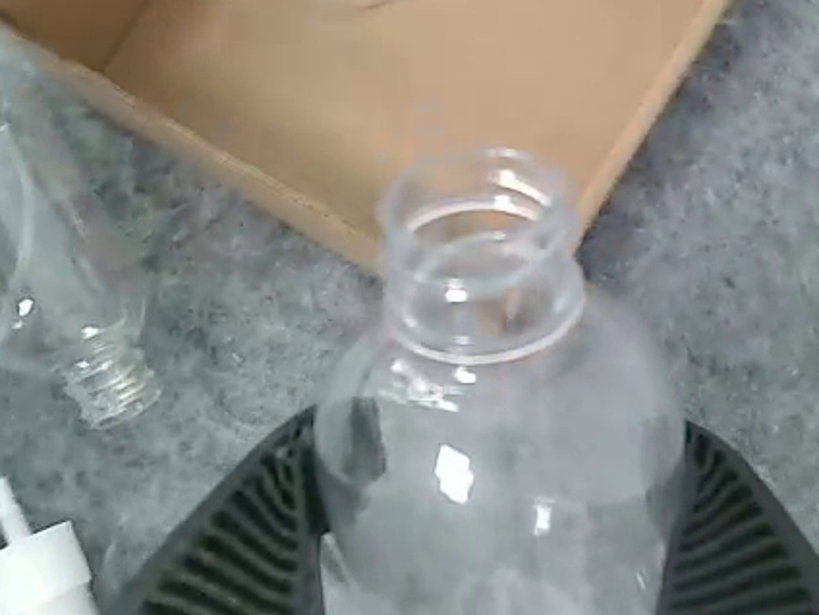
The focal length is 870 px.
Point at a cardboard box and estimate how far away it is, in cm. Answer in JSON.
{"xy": [551, 18], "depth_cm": 28.0}
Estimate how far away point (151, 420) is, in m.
0.242
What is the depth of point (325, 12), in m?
0.274
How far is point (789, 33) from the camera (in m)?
0.286
